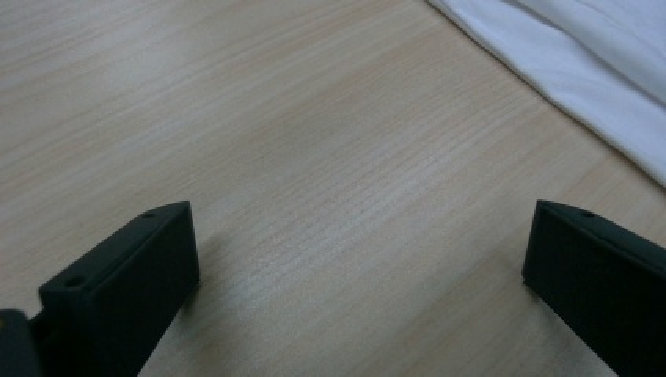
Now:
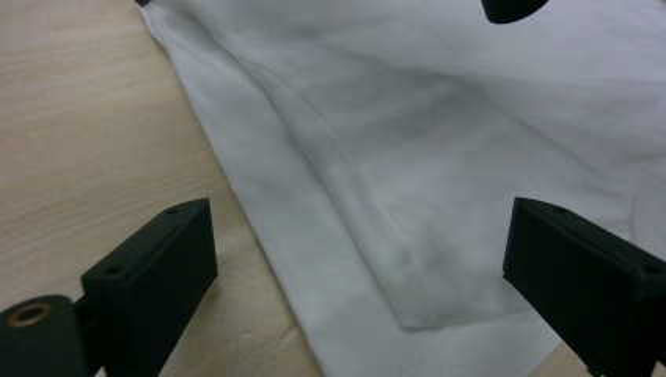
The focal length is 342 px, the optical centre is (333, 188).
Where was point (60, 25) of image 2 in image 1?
out of view
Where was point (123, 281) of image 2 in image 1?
on the gripper
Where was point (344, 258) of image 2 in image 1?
out of view
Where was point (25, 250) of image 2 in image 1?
[447, 161]
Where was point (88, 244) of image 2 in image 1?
[491, 152]
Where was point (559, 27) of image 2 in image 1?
out of view
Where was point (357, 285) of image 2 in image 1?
out of view
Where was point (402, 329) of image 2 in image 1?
out of view
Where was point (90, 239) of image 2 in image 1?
[490, 148]
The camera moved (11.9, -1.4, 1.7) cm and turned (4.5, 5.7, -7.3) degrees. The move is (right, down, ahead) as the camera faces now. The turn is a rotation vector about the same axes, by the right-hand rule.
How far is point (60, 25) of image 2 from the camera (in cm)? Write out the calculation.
In image 1: out of view, so can't triangulate
Depth by eye ≈ 15.1 cm
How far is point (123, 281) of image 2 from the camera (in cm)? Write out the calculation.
In image 1: it moves with the camera, so can't triangulate
Depth by eye ≈ 5.7 cm
